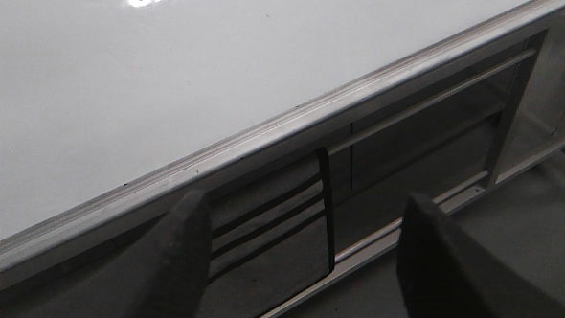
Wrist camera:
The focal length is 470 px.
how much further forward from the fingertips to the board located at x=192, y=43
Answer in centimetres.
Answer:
22.8
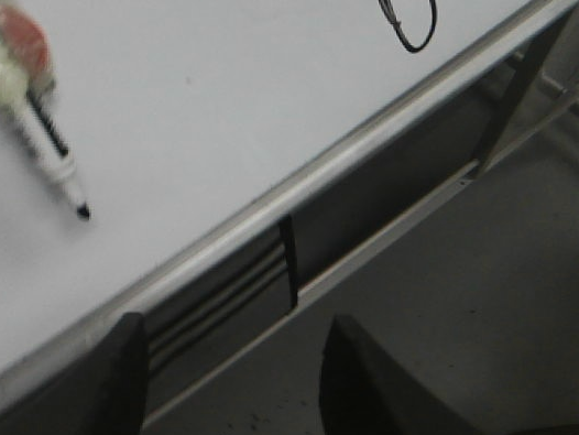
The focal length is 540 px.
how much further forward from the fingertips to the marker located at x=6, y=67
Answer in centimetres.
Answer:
10.2
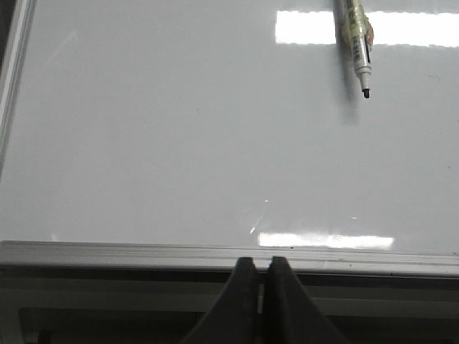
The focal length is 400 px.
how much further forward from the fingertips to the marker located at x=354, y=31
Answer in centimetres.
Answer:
27.7
